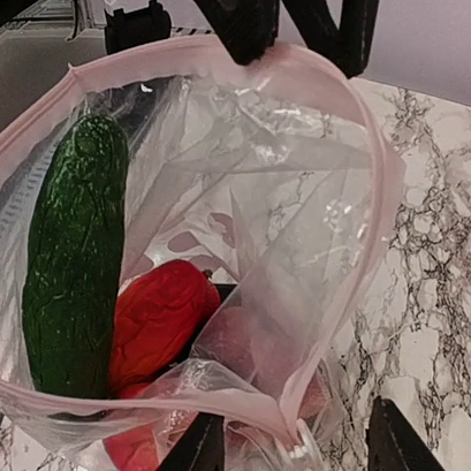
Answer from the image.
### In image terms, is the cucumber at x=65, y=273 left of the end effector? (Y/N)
Y

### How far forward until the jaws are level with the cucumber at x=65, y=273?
5.0 cm ahead.

